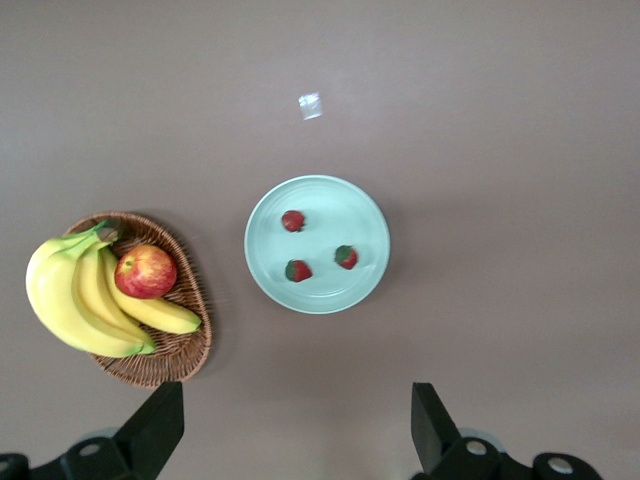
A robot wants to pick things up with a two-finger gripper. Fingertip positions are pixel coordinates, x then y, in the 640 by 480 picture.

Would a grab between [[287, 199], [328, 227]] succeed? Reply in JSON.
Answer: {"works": false, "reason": "slips"}

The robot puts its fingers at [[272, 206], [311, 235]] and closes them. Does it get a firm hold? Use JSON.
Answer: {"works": true}

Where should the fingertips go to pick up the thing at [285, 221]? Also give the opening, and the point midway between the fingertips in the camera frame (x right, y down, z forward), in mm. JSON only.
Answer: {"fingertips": [[279, 208], [308, 228]], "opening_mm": 50, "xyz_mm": [-40, -36, 540]}

